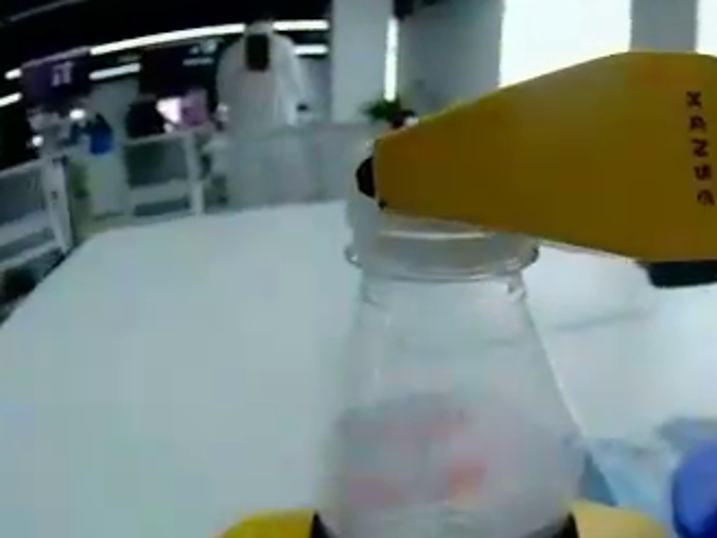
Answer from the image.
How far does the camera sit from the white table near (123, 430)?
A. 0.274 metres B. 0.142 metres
A
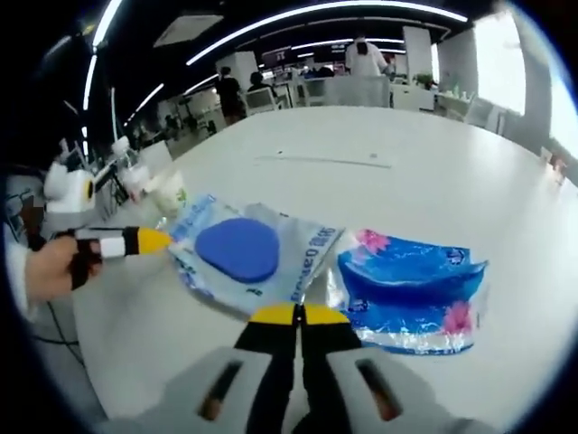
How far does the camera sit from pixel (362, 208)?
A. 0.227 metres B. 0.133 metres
A
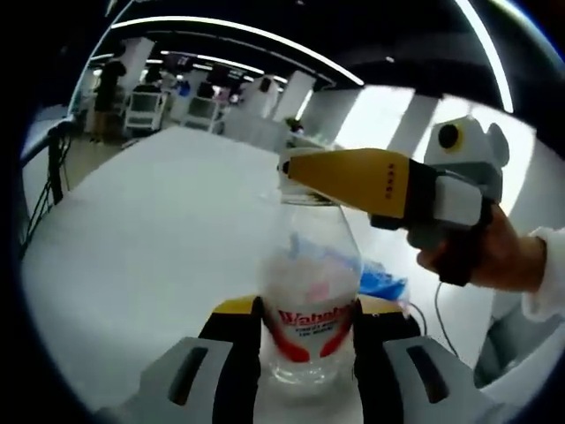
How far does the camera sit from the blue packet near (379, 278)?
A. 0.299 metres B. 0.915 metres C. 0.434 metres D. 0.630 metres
A
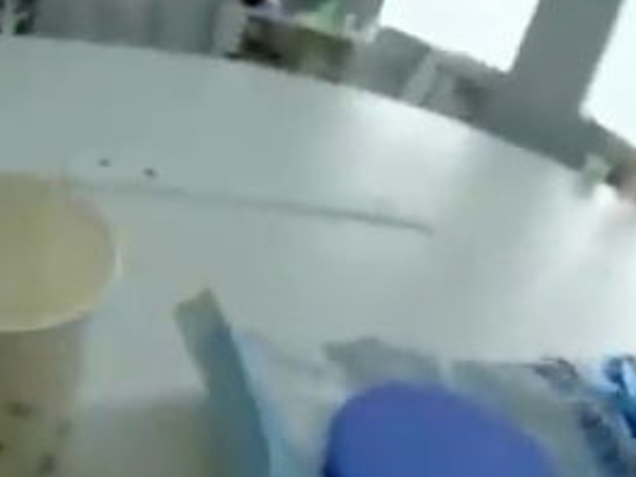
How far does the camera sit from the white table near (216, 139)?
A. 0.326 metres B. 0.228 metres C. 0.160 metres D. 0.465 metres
D
